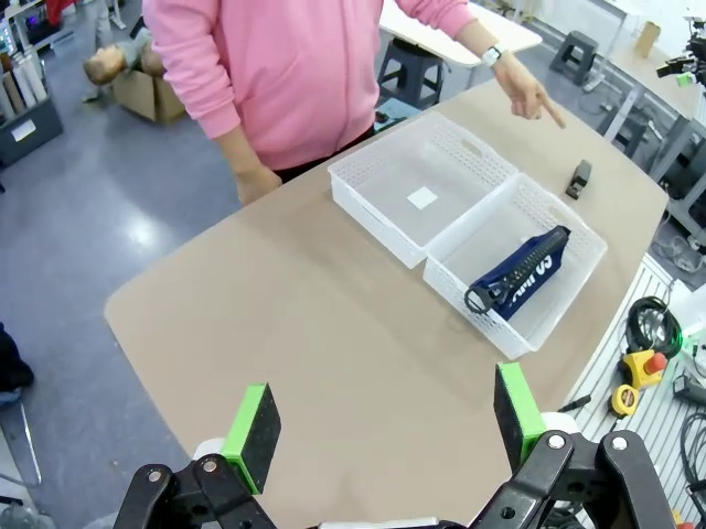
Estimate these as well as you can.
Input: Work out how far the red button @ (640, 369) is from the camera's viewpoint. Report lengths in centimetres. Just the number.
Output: 66.1
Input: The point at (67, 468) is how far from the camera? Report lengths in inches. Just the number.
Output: 43.9
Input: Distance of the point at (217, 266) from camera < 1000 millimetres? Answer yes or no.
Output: yes
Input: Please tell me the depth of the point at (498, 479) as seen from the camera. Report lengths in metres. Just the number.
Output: 0.475
